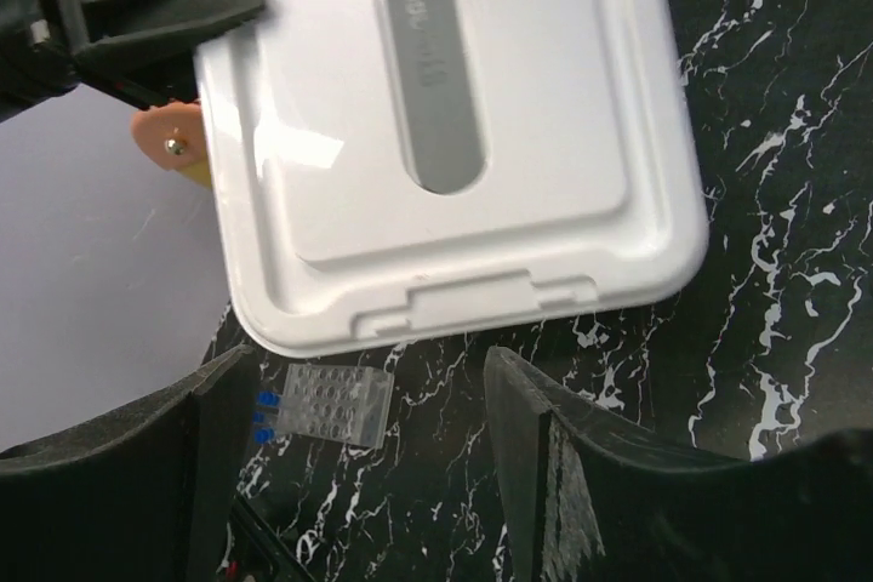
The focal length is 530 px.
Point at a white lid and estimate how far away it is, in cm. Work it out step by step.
Pixel: (375, 261)
Endpoints: (214, 191), (686, 115)
Size in the image = √((686 - 214)² + (191 - 115)²) = 478 px
Physical size ≈ 21.0 cm
Distance = focal length · physical size / size in the image = 530 · 21.0 / 478 = 23.3 cm
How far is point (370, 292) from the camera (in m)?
0.232
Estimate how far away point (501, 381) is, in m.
0.127
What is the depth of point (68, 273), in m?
0.731
